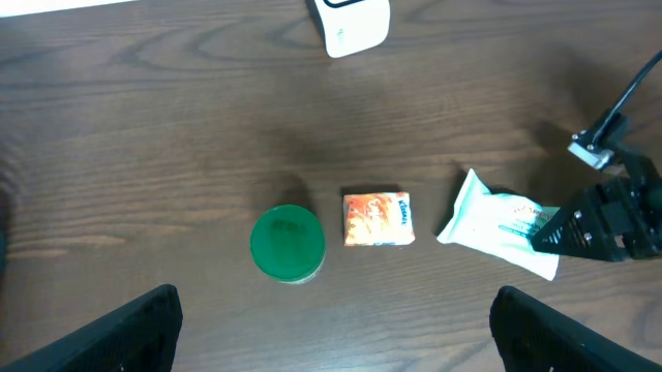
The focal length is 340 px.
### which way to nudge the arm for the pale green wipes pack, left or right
right

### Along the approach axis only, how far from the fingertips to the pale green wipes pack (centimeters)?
23.3 centimetres

